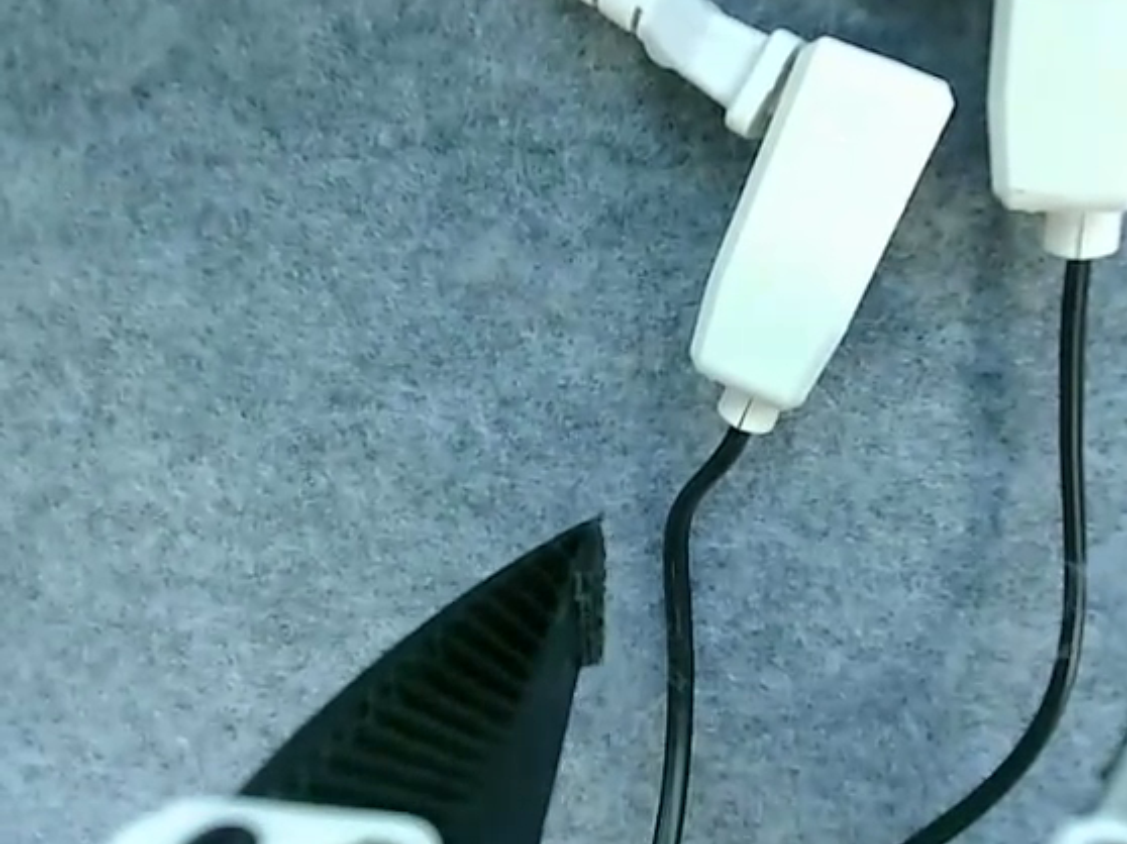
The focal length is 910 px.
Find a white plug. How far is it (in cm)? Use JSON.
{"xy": [859, 120], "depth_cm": 13.0}
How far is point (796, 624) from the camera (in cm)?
18.6
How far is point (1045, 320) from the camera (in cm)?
16.1
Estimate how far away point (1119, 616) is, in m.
0.172
